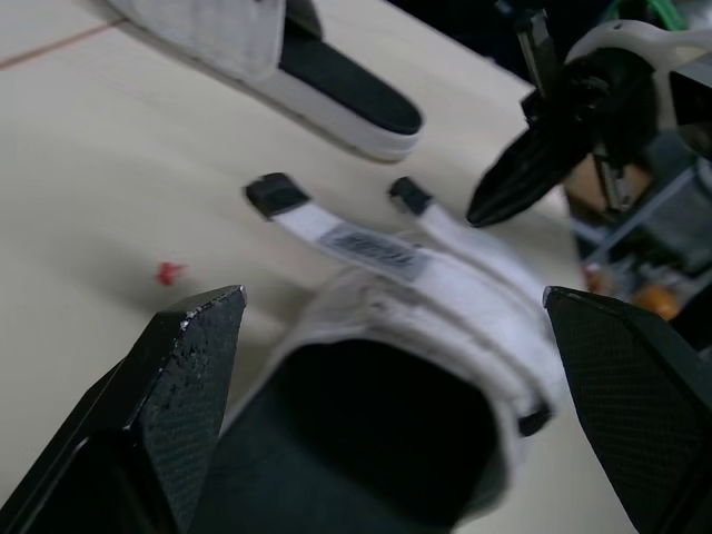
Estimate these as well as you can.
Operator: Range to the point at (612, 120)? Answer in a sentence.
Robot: As far as I can tell, the point at (612, 120) is 20.5 cm from the camera.
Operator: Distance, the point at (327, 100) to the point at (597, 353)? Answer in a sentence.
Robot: The distance of the point at (327, 100) from the point at (597, 353) is about 26.3 cm.
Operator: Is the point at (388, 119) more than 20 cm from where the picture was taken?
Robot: Yes
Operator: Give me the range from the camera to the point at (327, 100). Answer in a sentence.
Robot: As far as I can tell, the point at (327, 100) is 30.1 cm from the camera.
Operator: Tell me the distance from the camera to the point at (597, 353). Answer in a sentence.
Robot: The distance between the lens and the point at (597, 353) is 8.2 cm.
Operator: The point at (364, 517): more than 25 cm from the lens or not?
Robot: No
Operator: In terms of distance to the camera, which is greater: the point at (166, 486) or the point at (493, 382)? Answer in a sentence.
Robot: Measured from the camera, the farther of the point at (166, 486) and the point at (493, 382) is the point at (493, 382).
